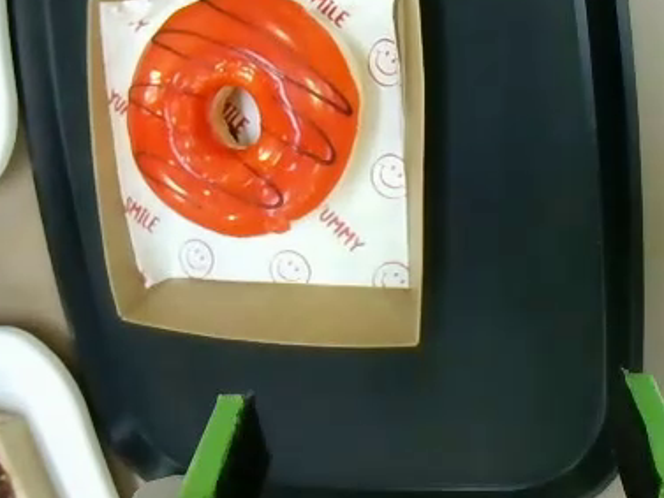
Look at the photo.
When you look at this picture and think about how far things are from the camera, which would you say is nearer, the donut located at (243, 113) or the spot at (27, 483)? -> The donut located at (243, 113).
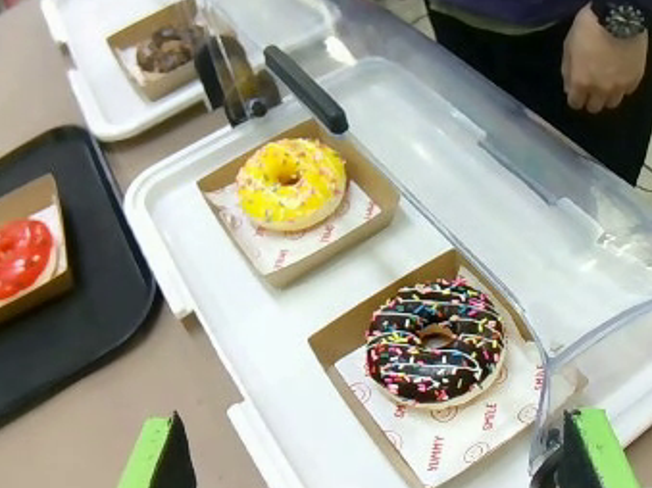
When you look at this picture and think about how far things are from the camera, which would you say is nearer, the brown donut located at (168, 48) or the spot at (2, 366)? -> The spot at (2, 366).
